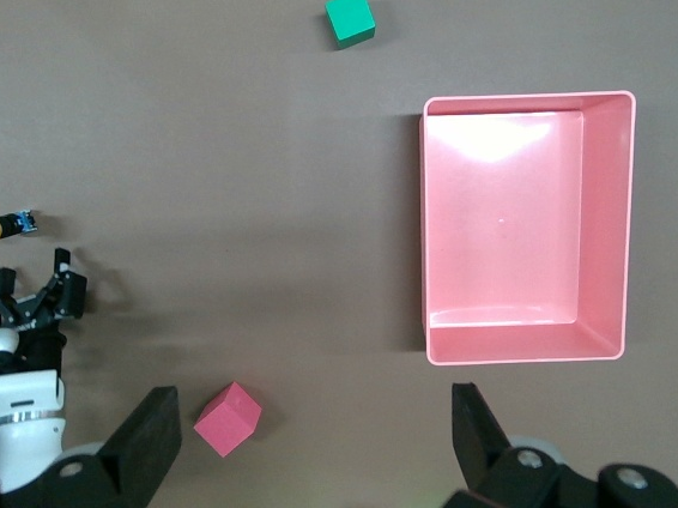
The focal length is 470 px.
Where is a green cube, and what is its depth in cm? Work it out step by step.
Location: (350, 16)
Endpoints: (332, 25), (370, 11)
Size in the image = √((370 − 332)² + (25 − 11)²) = 40 px
Real size ≈ 4.9 cm
Distance = focal length × real size / size in the image = 470 × 4.9 / 40 = 57.6 cm
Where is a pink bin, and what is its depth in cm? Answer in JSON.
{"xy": [526, 173], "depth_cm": 63.3}
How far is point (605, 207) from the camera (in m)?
0.586
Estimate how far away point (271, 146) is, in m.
0.639
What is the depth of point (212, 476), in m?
0.708
